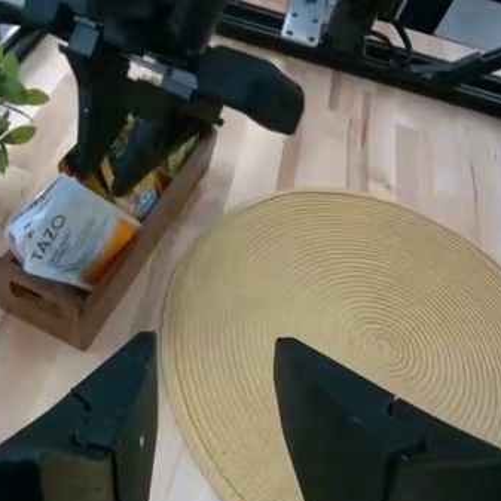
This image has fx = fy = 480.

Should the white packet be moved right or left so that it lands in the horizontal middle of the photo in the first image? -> right
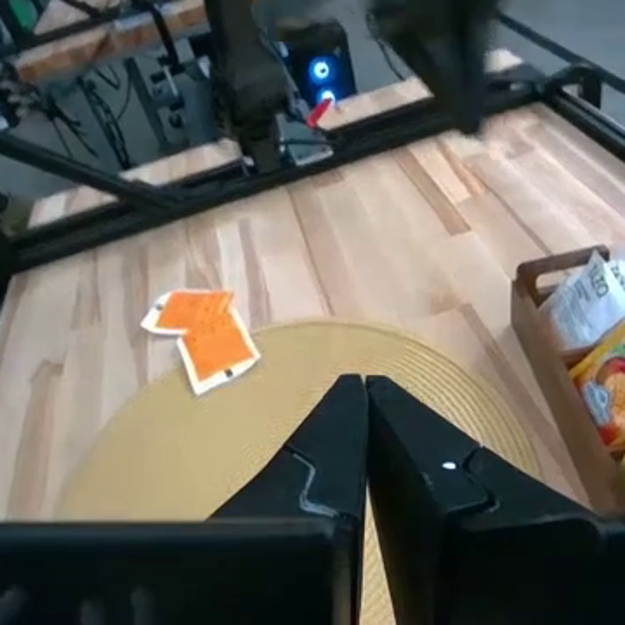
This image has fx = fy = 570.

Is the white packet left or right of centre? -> right
